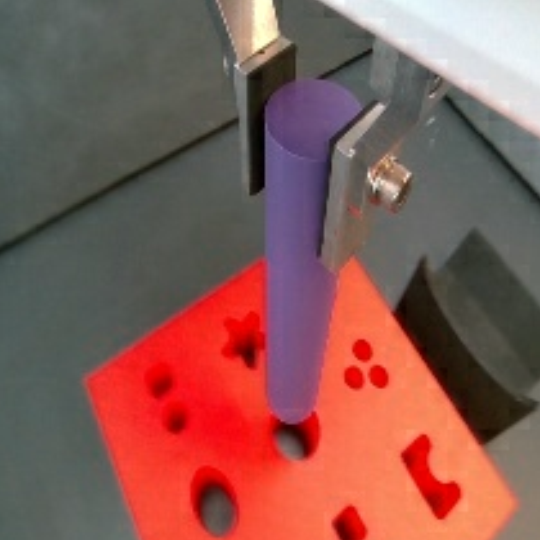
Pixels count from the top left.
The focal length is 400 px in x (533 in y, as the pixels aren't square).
Question: Distance of pixel (x=528, y=6) from the lens, in cm?
Answer: Roughly 6.3 cm.

Question: Distance of pixel (x=312, y=178) from the lens, in cm?
Answer: Roughly 13.4 cm.

Question: Distance of pixel (x=189, y=96) from the lens, in cm?
Answer: Roughly 44.6 cm.

Question: Distance of pixel (x=492, y=230) from the lens, in cm?
Answer: Roughly 44.4 cm.

Question: Distance of pixel (x=212, y=317) from the lens, in cm?
Answer: Roughly 32.4 cm.

Question: Distance of pixel (x=345, y=492) from the lens, in cm?
Answer: Roughly 27.5 cm.

